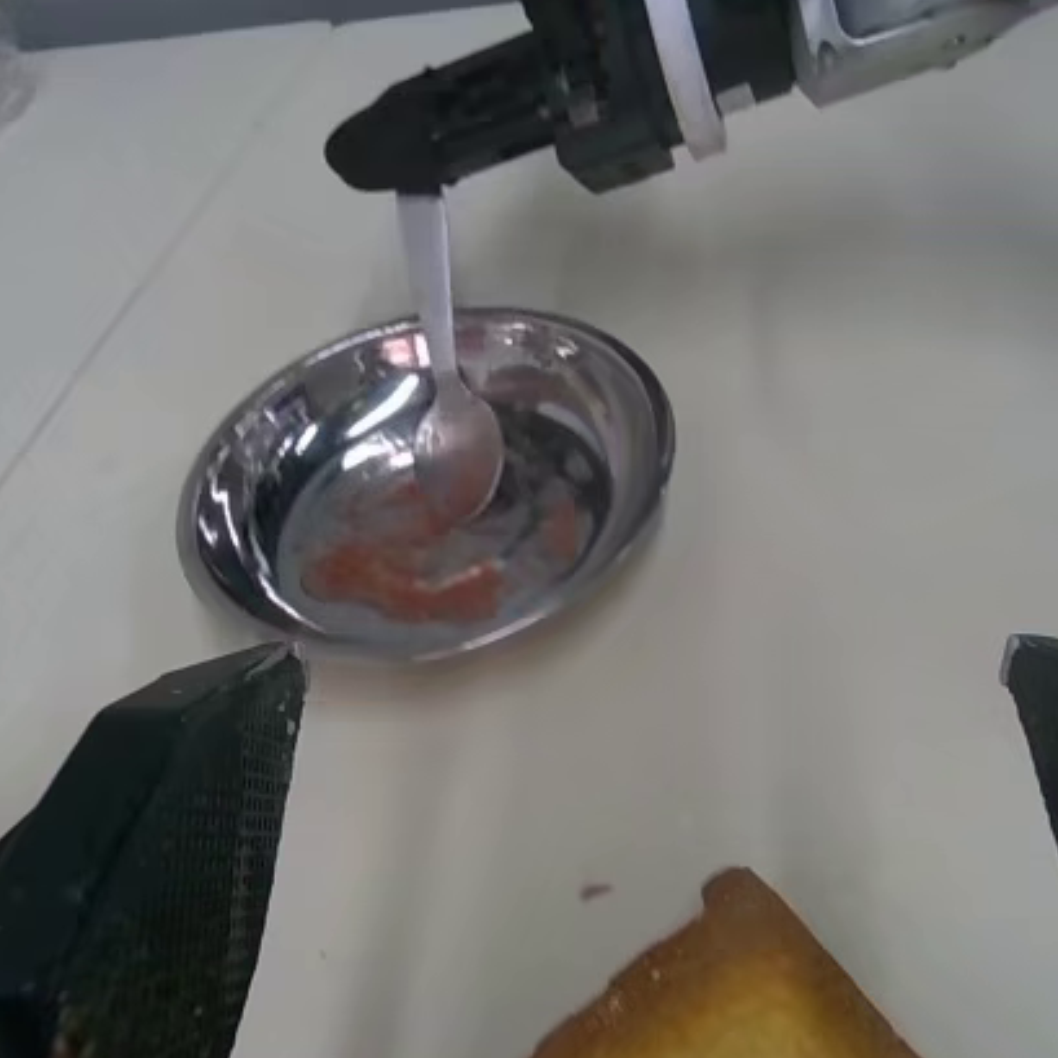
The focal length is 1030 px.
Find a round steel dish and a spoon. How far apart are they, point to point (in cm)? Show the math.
Round steel dish: at (306, 531), depth: about 30.1 cm
Spoon: at (456, 441), depth: about 31.5 cm
Offset in the image plane: about 5.1 cm
Depth offset = 31.5 - 30.1 = 1.4 cm
Straight-line distance = sqrt(offset in the image plane^2 + depth offset^2) = sqrt(5.1^2 + 1.4^2) = 5.3 cm
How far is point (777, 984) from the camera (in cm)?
18.0
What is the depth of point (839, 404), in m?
0.306
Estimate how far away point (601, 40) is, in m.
0.267
